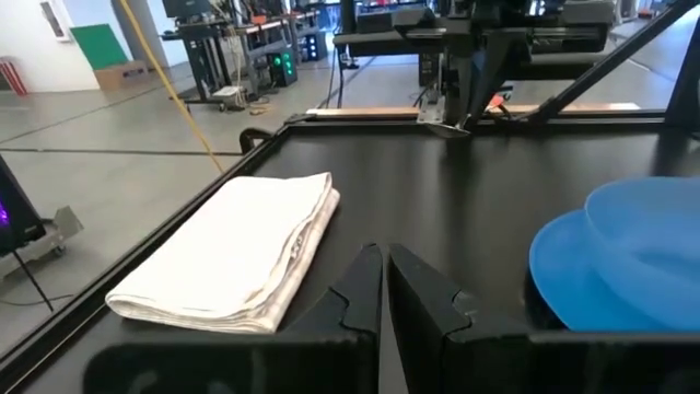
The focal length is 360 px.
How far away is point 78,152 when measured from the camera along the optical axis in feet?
11.238

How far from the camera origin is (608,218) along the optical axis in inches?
13.71

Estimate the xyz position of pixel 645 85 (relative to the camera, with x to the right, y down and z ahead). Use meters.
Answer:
(2.531, -0.990, 3.026)

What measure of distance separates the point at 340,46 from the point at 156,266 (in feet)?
3.290

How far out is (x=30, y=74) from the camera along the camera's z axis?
5.658 m

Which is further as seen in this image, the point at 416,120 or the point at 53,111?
the point at 53,111

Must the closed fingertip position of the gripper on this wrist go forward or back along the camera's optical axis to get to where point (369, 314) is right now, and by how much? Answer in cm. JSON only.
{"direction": "back", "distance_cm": 4.5}

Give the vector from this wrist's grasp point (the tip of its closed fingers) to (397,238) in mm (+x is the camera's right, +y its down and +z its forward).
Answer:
(43, 26, 316)

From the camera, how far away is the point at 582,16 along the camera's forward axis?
263 mm

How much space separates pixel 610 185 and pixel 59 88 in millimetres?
7605

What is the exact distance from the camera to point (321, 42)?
534.7 cm

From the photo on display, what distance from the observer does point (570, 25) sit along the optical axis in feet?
0.877

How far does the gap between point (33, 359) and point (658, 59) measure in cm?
498.3

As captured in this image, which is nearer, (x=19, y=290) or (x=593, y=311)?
(x=593, y=311)

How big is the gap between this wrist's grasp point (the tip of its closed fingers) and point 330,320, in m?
0.050

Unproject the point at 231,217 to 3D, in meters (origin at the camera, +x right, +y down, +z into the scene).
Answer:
(-0.151, 0.021, 0.440)

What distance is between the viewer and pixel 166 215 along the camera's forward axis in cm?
220.4

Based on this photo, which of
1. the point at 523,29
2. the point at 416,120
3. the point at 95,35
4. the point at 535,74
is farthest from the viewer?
the point at 95,35

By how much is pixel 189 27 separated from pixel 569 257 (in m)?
4.416

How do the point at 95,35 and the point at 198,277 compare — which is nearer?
the point at 198,277

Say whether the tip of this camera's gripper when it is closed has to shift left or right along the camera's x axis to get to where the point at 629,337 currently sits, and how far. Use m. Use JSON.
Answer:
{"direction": "right", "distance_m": 0.018}

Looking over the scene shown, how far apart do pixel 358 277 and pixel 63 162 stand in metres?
4.117

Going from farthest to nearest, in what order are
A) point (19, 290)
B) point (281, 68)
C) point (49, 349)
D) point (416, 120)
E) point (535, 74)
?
1. point (281, 68)
2. point (19, 290)
3. point (535, 74)
4. point (416, 120)
5. point (49, 349)

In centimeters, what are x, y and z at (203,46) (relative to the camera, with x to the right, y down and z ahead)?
(-178.8, -184.9, 422.2)

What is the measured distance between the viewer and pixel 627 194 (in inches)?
13.59

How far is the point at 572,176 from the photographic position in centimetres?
50.6

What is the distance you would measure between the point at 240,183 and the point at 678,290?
0.482 metres
